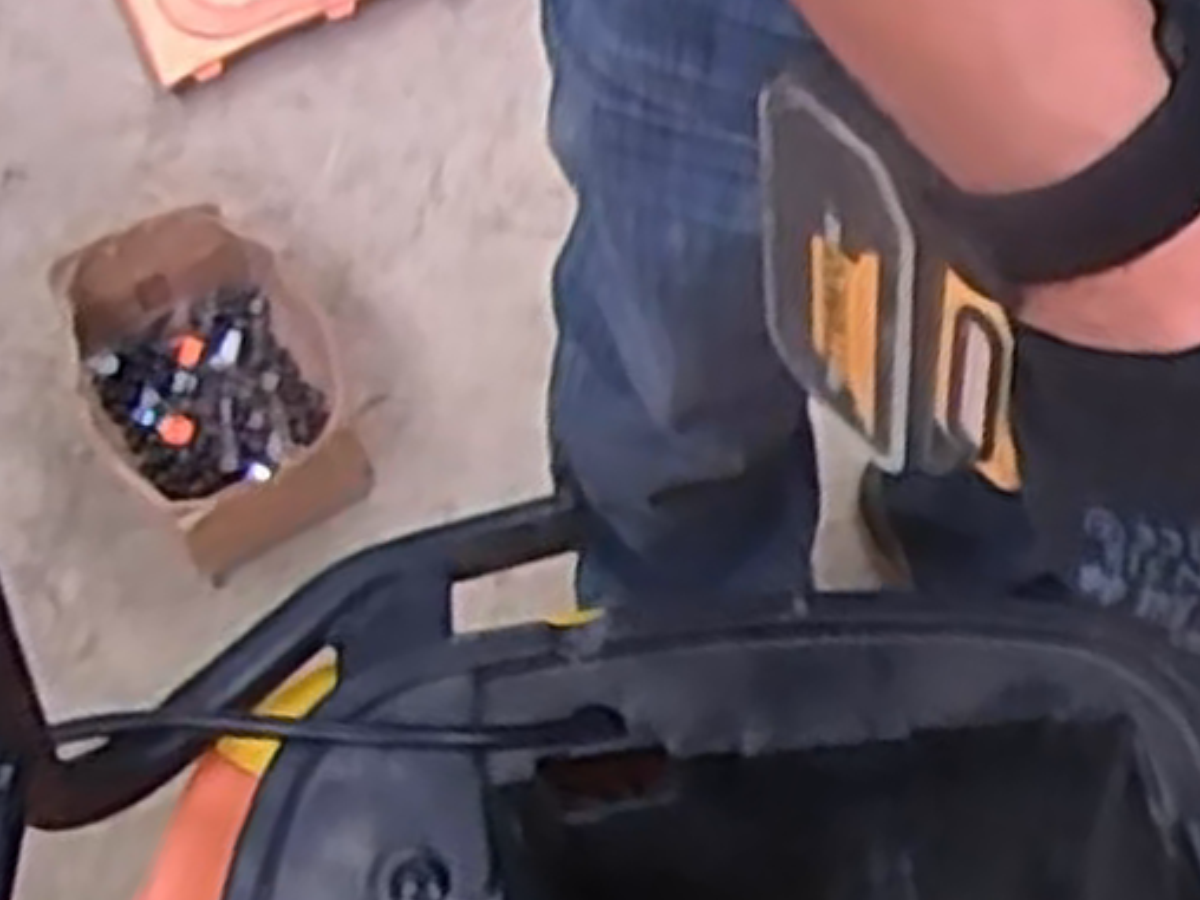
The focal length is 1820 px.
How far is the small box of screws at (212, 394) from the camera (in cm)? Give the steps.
Edges: (122, 229), (300, 534)
True span ≈ 23.7 cm
Span in pixels = √((300 - 122)² + (534 - 229)²) = 353 px
Distance = focal length × true span / span in pixels = 1820 × 23.7 / 353 = 122.2 cm
